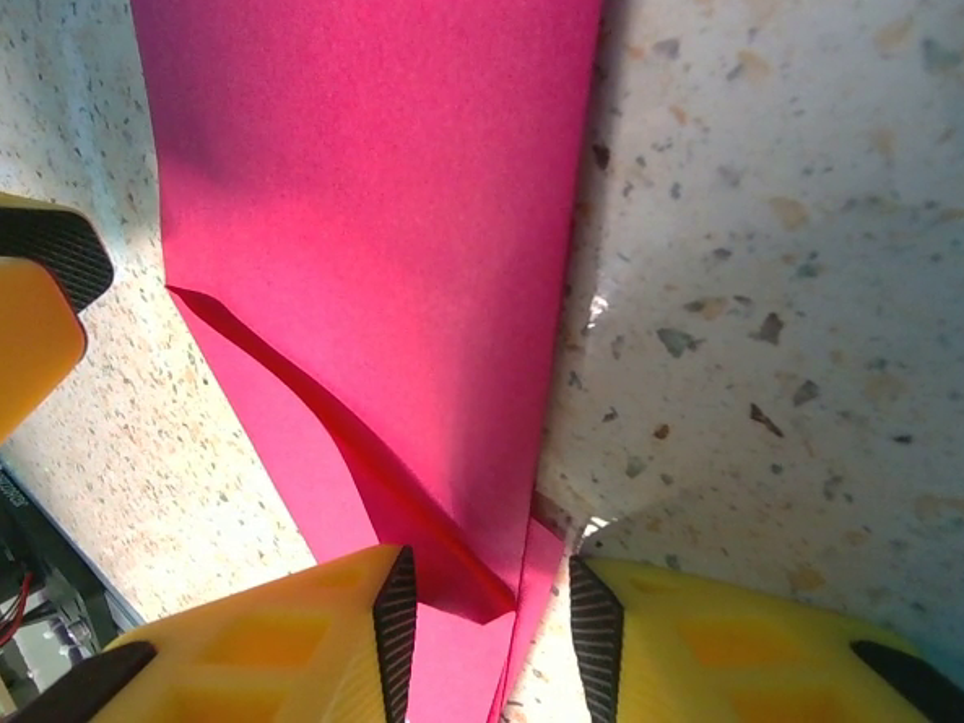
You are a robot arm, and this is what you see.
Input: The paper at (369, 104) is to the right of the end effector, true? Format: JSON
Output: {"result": false}
